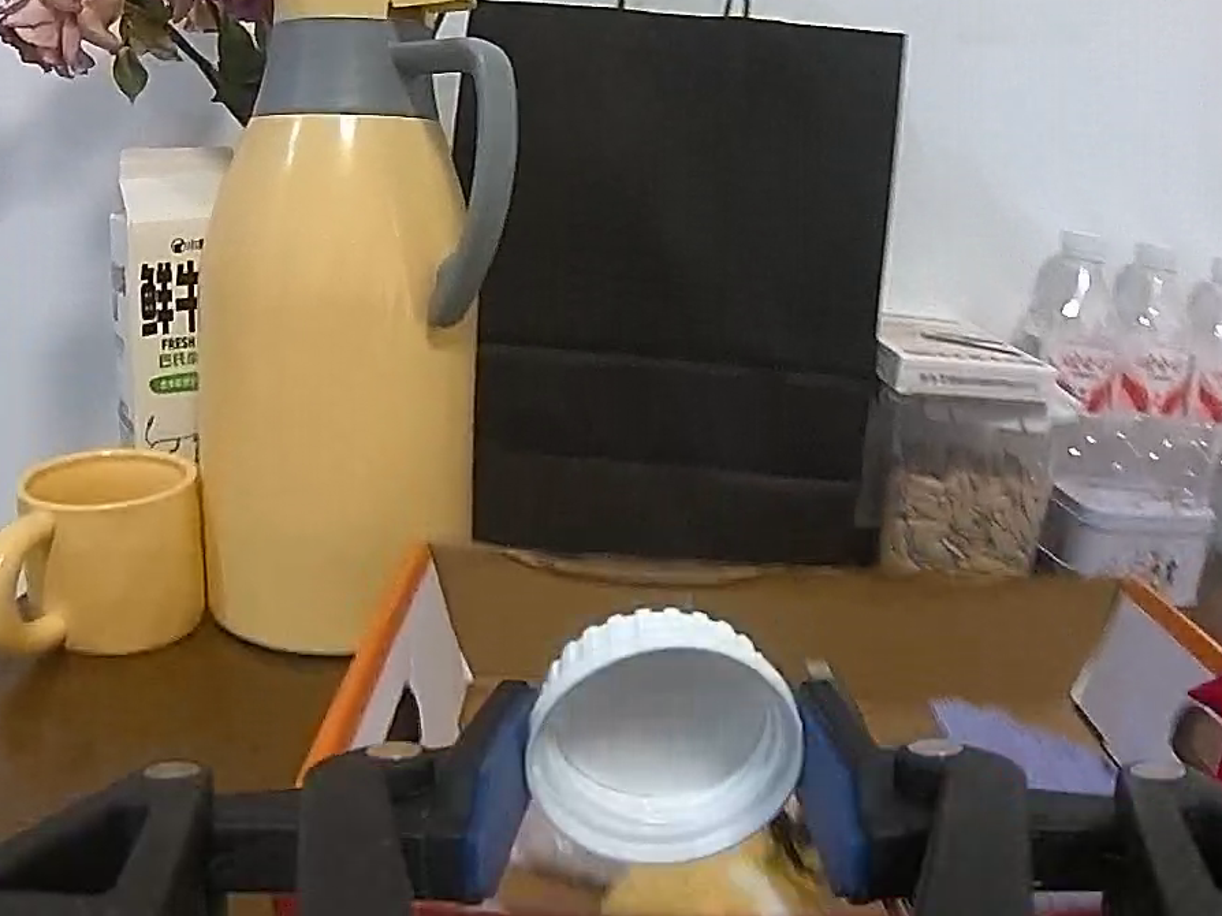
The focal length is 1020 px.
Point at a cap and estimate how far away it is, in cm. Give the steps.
Location: (662, 723)
Endpoints: (664, 610), (664, 861)
Size in pixels = 861 - 610 = 251 px
Physical size ≈ 3.6 cm
Distance from the camera = focal length * physical size / size in pixels = 1020 * 3.6 / 251 = 14.6 cm
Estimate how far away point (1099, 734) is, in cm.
43.7
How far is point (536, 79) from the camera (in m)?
0.55
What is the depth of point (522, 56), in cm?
54.6
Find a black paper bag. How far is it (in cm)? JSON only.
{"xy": [677, 316], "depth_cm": 57.7}
